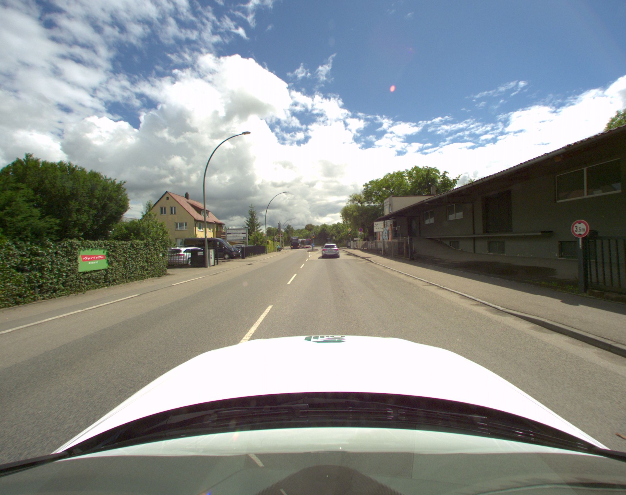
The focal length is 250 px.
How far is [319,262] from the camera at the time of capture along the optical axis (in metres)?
19.7

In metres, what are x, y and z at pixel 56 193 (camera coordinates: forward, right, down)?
(8.43, -8.42, -1.75)

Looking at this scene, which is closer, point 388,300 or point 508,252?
point 388,300

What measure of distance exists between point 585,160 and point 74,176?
2023 centimetres

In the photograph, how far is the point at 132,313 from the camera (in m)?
6.38

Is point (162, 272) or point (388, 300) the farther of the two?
point (162, 272)

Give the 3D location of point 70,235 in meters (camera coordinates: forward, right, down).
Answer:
(9.03, -8.54, -0.43)

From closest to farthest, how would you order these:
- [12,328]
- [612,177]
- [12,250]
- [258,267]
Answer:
[12,328], [12,250], [612,177], [258,267]

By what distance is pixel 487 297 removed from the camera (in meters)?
6.33

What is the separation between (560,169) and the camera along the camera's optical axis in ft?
33.8

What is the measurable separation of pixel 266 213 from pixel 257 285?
1265 inches

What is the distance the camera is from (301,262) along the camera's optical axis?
20.7 meters

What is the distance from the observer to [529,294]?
6126 mm

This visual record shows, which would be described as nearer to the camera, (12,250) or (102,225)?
(12,250)

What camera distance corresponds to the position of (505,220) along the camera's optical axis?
49.2 ft

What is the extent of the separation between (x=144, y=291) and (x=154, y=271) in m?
3.79

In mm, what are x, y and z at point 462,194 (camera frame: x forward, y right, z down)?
(14634, 9107, -3148)

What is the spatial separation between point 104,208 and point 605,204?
20009mm

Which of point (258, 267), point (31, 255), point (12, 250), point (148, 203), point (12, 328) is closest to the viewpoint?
point (12, 328)

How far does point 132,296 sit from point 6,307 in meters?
2.75

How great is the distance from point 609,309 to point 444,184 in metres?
42.1

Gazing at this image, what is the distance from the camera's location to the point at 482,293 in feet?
22.0

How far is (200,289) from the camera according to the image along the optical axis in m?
9.46
